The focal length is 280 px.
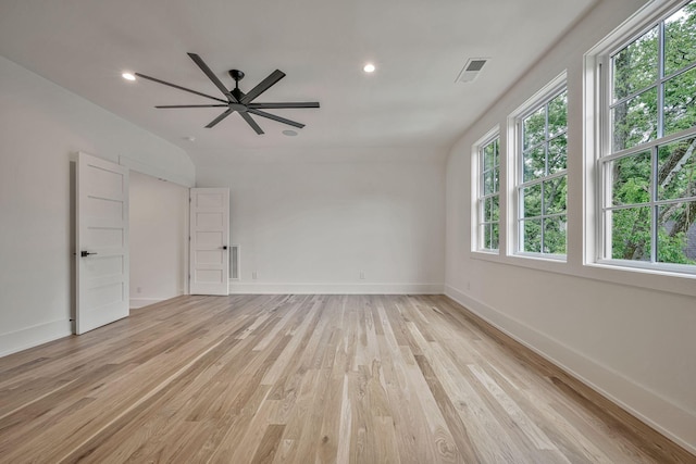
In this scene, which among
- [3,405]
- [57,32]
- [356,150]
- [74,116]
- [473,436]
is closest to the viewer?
[473,436]

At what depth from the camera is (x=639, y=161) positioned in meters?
1.85

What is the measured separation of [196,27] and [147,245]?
14.9ft

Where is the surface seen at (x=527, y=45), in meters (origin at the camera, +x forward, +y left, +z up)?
(2.44, -1.55, 1.61)

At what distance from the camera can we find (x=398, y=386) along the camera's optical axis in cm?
207

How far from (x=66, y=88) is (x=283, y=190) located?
10.6ft

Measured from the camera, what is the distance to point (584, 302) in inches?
83.7

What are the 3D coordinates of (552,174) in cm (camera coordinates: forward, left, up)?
(265, -191, 54)

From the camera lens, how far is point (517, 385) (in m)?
2.07

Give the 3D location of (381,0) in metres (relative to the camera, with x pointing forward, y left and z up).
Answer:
(1.96, -0.23, 1.61)

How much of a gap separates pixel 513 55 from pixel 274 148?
394 cm

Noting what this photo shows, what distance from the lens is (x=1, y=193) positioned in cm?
265

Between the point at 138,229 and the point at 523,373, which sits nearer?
the point at 523,373

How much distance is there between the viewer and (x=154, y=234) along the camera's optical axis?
214 inches

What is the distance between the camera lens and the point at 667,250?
5.54ft

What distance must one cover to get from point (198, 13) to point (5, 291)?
306cm

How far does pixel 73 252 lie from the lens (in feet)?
10.7

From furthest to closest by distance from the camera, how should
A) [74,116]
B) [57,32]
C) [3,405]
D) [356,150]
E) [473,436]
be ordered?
[356,150], [74,116], [57,32], [3,405], [473,436]

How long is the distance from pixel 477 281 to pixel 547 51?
110 inches

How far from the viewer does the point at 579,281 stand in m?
2.19

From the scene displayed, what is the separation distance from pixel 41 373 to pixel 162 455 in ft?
5.93

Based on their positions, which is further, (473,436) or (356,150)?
(356,150)
